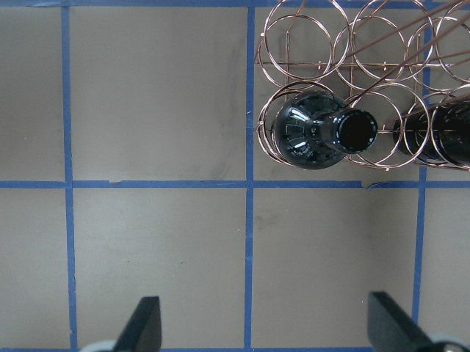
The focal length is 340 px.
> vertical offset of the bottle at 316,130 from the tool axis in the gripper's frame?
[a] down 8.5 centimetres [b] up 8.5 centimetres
[b]
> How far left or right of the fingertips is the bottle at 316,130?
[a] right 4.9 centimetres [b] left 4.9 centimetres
[a]
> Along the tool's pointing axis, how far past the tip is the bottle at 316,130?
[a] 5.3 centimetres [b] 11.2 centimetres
[b]
